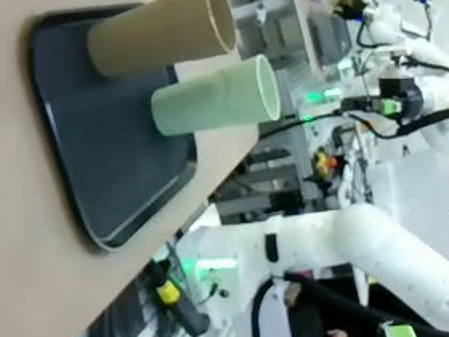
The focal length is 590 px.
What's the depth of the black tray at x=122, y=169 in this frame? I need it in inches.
27.1 inches
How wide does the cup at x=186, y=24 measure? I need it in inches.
2.8 inches
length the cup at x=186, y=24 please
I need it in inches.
6.6 inches
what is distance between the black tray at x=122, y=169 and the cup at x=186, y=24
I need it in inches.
7.5 inches
